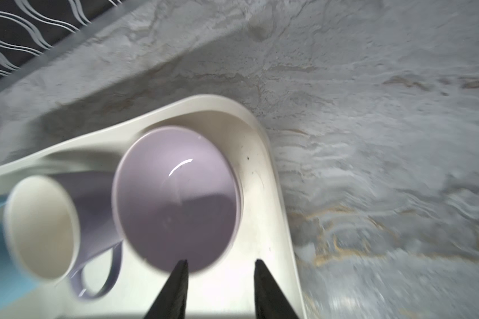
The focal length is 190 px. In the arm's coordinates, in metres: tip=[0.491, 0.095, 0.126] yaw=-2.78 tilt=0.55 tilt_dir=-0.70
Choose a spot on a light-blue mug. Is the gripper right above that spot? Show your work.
Light-blue mug: pixel (5, 283)
Going straight down, the gripper lands at: (248, 214)
Error right in the picture ≈ -0.219 m
Error up in the picture ≈ -0.057 m
Picture right, in the arm's axes = (cos(yaw), sin(yaw)) = (cos(-2.78), sin(-2.78)) = (-0.935, -0.354)
Picture up, in the arm's axes = (-sin(yaw), cos(yaw)) = (0.354, -0.935)
Move = error right × picture right + error up × picture up = -0.219 × (-0.935, -0.354) + (-0.057) × (0.354, -0.935) = (0.185, 0.131) m
New position = tip + move = (0.491, 0.095) + (0.185, 0.131) = (0.676, 0.226) m
Distance to move = √(0.185² + 0.131²) = 0.227 m
Lined up (within 0.02 m)? 0.227 ≥ 0.02, so no
